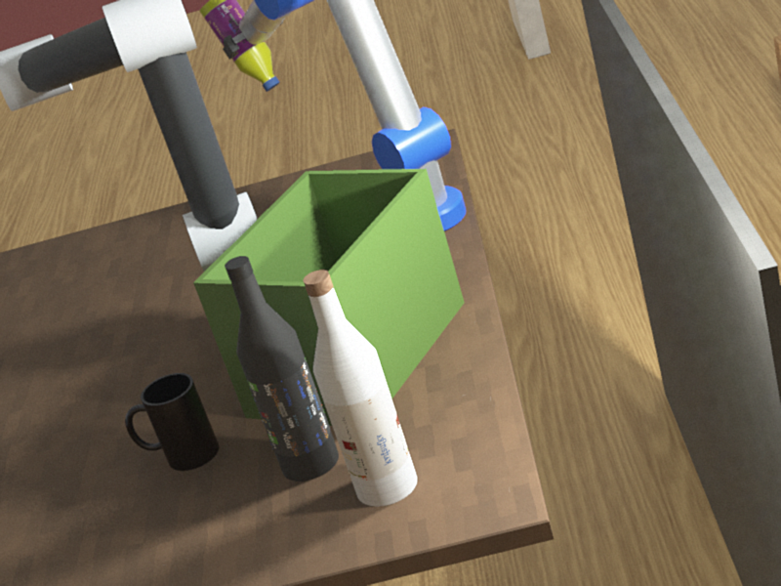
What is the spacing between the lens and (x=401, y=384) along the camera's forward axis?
1943 mm

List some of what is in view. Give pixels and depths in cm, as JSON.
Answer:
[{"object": "mug", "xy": [176, 422], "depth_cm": 186.9}]

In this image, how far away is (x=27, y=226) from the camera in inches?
183.36

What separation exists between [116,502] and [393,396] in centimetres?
38.9

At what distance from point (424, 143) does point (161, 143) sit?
2.88m

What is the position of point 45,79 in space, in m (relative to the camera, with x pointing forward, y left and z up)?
(2.154, 0.515, 0.318)

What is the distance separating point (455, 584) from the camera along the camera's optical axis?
2630 millimetres

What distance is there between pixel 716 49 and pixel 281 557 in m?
3.10

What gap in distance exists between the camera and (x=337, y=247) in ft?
6.99

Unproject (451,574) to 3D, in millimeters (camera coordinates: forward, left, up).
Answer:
(2656, -112, -518)

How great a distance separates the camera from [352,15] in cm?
218.4

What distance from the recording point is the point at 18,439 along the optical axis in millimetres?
2095

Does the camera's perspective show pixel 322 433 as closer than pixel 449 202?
Yes

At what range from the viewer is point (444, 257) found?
203.5cm

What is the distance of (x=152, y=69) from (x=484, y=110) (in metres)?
2.62

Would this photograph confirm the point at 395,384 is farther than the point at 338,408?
Yes

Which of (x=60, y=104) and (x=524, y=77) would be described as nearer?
(x=524, y=77)

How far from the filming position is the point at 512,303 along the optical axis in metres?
3.43
